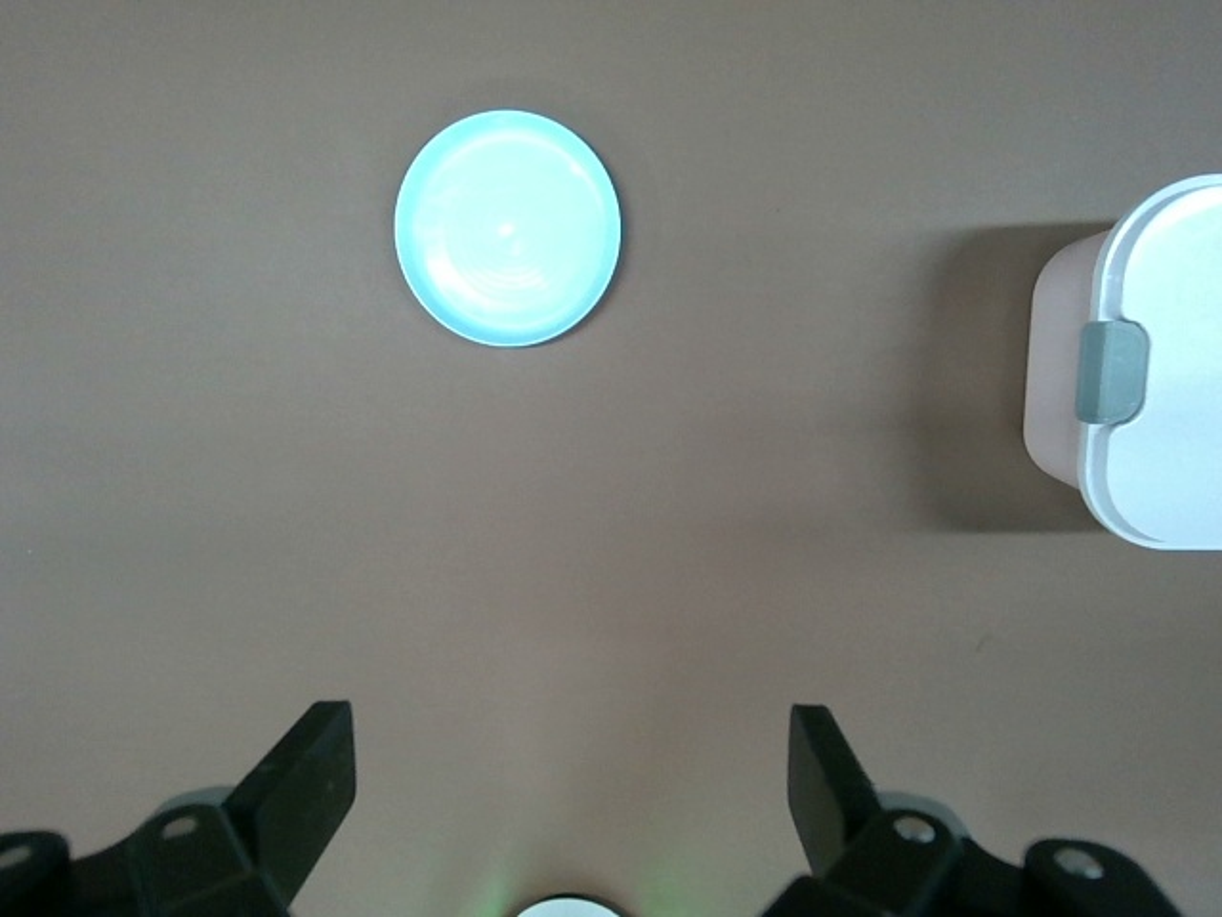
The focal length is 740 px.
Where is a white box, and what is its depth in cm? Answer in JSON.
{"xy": [1156, 363], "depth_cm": 46.4}
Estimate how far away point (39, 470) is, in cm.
67.2
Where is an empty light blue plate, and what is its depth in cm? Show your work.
Position in the image: (506, 230)
Endpoints: (507, 111), (507, 346)
Span in the image = 346 - 111 = 235 px
Actual span ≈ 18.5 cm
Depth = focal length * actual span / span in the image = 740 * 18.5 / 235 = 58.3 cm
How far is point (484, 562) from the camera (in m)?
0.669
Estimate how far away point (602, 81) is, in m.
0.592
